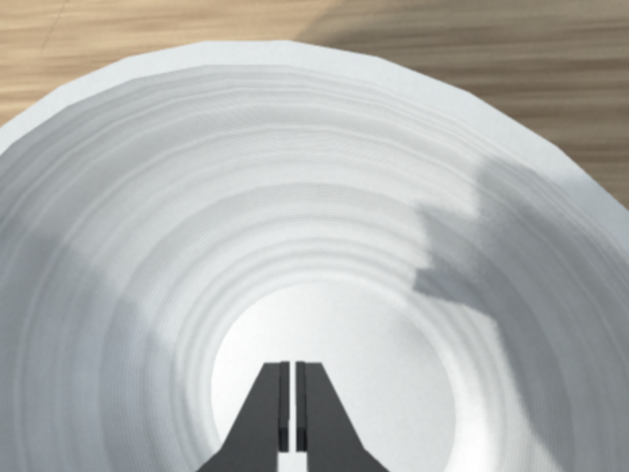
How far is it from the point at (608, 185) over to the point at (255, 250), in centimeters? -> Roughly 6.8 centimeters
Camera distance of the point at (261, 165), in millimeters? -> Roughly 124 millimeters
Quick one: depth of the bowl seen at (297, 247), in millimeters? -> Roughly 140 millimeters
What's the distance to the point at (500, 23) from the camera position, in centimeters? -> Roughly 12.9 centimeters
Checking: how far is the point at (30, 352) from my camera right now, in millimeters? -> Roughly 135 millimeters
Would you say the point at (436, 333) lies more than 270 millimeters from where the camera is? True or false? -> False
